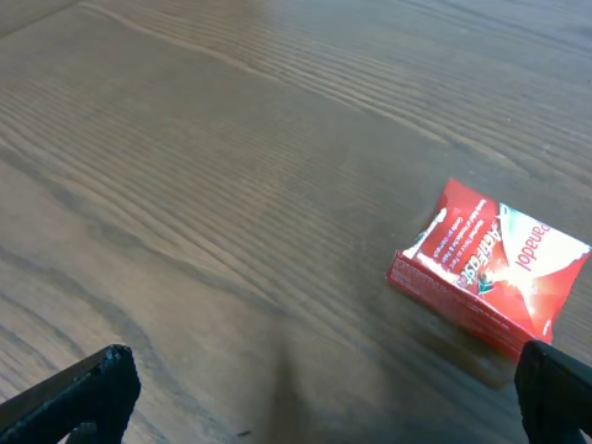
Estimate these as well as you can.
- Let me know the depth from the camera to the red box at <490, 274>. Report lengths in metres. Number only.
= 0.20
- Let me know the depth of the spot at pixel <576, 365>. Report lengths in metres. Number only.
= 0.07
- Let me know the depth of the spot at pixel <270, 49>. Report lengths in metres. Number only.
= 0.39
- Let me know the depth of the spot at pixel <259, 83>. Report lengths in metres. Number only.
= 0.36
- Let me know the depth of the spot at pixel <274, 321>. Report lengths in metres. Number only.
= 0.22
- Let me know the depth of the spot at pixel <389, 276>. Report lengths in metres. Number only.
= 0.23
